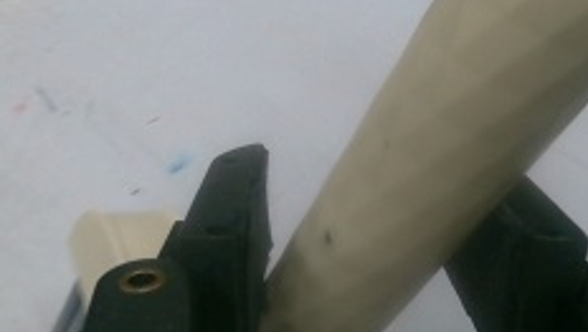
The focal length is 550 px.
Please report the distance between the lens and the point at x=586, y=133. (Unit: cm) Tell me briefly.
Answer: About 25 centimeters from the camera.
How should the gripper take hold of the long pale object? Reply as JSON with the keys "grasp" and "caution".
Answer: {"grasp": "Close the two fingers on opposite sides of its long body", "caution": "Line the fingers up with its slant and close gently so it doesn't twist or slip"}
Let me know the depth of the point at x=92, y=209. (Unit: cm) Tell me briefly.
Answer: Close to 24 centimeters.
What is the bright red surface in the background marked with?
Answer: The surface is whitish, with small coloured marks.
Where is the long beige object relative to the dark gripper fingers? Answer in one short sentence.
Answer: The long beige object is between the two dark gripper fingers.
